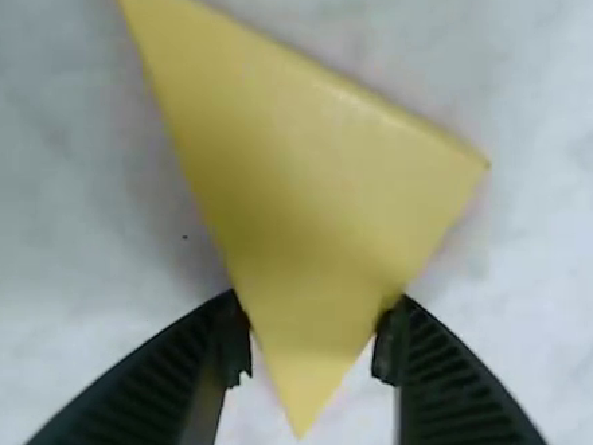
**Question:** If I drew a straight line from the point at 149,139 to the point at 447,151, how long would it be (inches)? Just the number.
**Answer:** 2.1

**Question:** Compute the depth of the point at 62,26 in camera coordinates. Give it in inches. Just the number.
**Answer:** 4.0

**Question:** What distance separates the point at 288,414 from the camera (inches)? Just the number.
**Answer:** 5.3

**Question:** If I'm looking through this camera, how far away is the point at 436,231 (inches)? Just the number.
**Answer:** 4.6

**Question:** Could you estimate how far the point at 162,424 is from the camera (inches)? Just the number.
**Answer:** 3.5

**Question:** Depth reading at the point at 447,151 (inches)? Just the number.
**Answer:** 4.3

